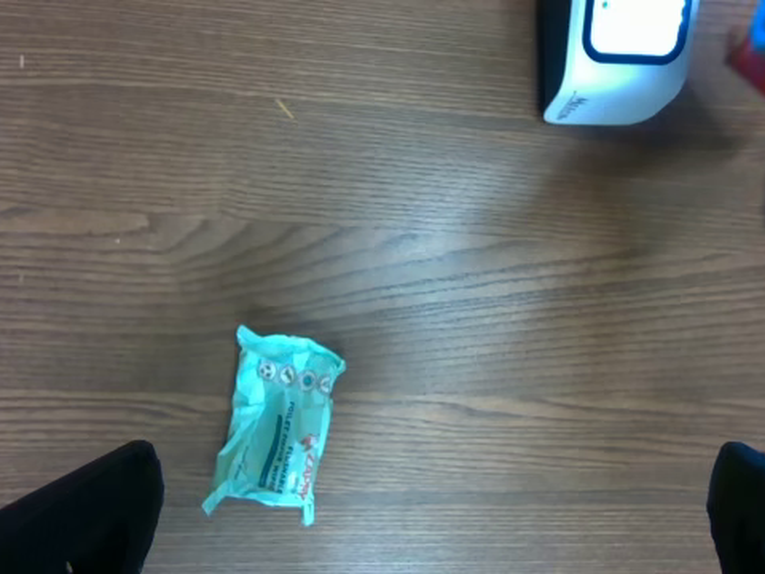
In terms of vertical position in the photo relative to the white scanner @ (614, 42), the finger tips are further down.
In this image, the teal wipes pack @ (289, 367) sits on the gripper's left.
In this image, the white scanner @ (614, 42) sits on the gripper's right.
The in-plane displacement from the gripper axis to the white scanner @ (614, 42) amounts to 12 centimeters to the right and 7 centimeters up.
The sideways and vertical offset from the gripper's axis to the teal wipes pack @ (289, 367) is 9 centimeters to the left and 13 centimeters down.
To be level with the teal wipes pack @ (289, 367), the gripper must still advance 22 centimeters.
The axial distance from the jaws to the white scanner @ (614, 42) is 30 centimeters.
